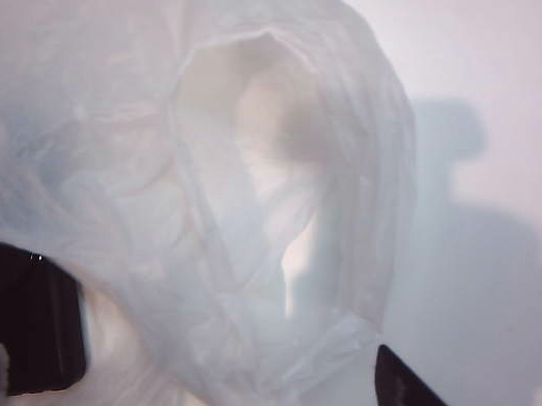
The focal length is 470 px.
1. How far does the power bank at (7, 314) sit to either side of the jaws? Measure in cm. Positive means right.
-9.8
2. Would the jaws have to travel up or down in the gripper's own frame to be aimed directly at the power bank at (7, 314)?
down
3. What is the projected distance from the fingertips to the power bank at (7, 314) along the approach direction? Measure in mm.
89
